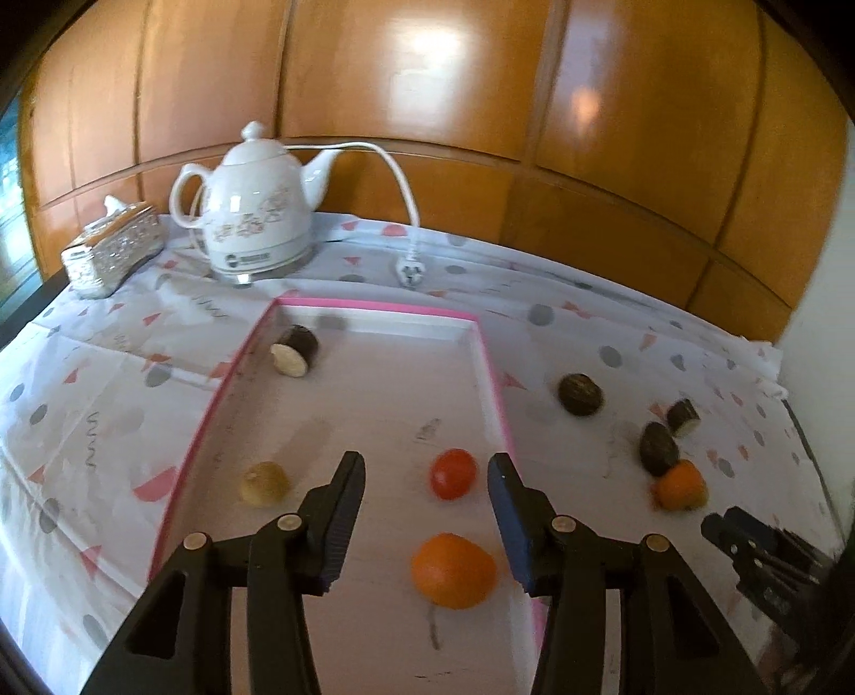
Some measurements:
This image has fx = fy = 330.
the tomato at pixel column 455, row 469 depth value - 176 millimetres
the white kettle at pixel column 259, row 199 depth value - 293 millimetres
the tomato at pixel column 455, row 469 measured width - 27 millimetres
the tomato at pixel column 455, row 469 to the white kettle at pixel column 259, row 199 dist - 336 millimetres
